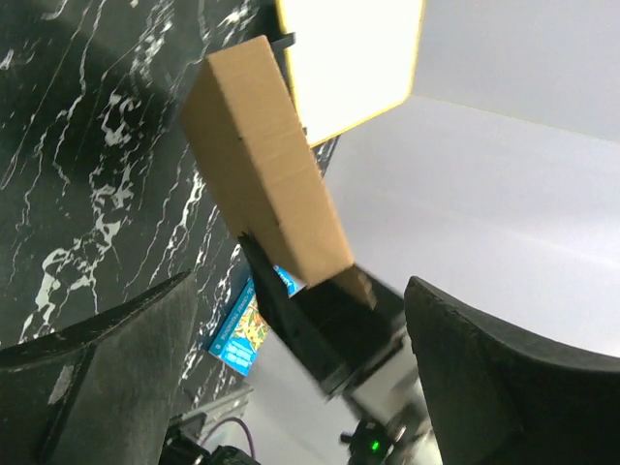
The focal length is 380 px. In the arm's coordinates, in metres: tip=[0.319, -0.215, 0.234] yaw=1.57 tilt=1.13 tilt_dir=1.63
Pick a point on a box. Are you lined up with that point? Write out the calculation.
Box: at (255, 157)
Where the gripper would land, going straight down: left of the picture
Offset right in the picture ≈ 0.056 m
Offset up in the picture ≈ 0.008 m
Picture right, in the arm's axes = (cos(yaw), sin(yaw)) = (cos(1.57), sin(1.57)) = (0.001, 1.000)
Picture up, in the arm's axes = (-sin(yaw), cos(yaw)) = (-1.000, 0.001)
Move = offset right × picture right + offset up × picture up = 0.056 × (0.001, 1.000) + 0.008 × (-1.000, 0.001) = (-0.008, 0.056) m
New position = tip + move = (0.319, -0.215) + (-0.008, 0.056) = (0.311, -0.159) m
Length of the move = √((-0.008)² + 0.056²) = 0.057 m
Lined up (within 0.02 m)? 0.057 ≥ 0.02, so no
